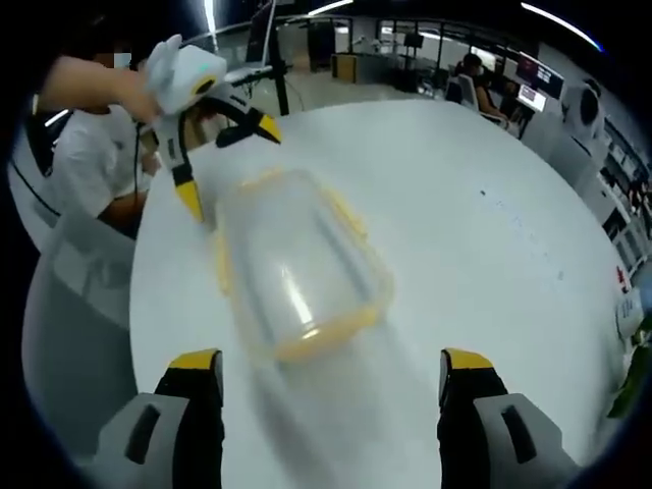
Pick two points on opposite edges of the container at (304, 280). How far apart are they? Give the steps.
Real size ≈ 17.7 cm
Edges: (225, 292), (365, 232)
Size in pixels = sqrt((365 - 225)^2 + (292 - 232)^2) = 152 px
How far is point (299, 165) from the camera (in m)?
0.350
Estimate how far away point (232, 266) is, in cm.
23.6
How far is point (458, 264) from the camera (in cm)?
22.8
